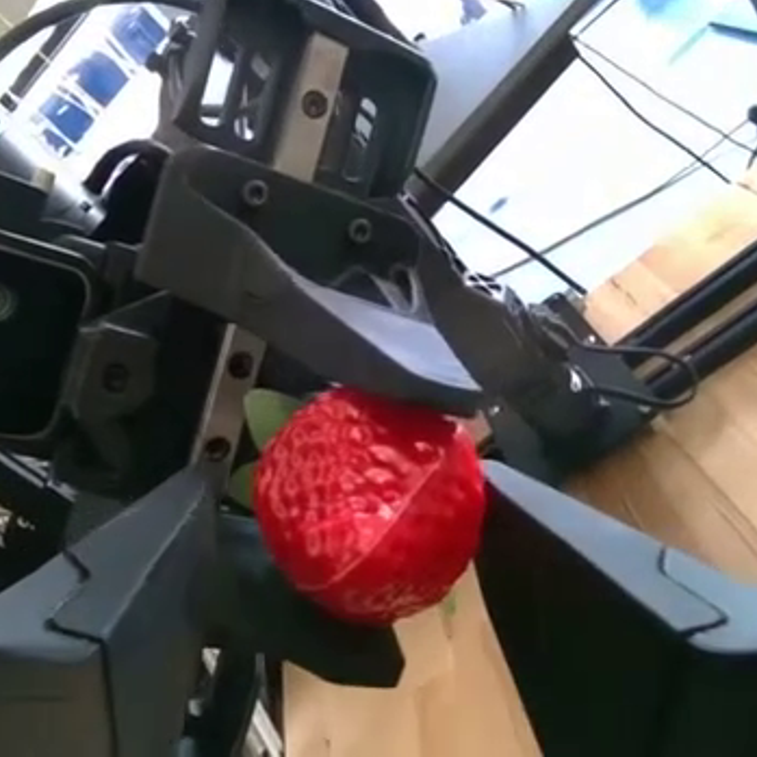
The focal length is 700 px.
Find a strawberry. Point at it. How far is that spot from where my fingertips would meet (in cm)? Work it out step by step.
Where the fingertips would meet: at (352, 485), depth ≈ 10.9 cm
Strawberry: at (369, 476), depth ≈ 8.8 cm
Ahead = object depth - fingertip depth = 8.8 - 10.9 = -2.1 cm
Right of the fingertips ≈ 0.0 cm
Down from the fingertips ≈ -0.5 cm
Straight-line distance = √(ahead² + right² + down²) = √((-2.1)² + 0.0² + (-0.5)²) = 2.2 cm
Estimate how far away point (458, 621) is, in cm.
56.2
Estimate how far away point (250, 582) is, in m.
0.113
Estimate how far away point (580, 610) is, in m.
0.073
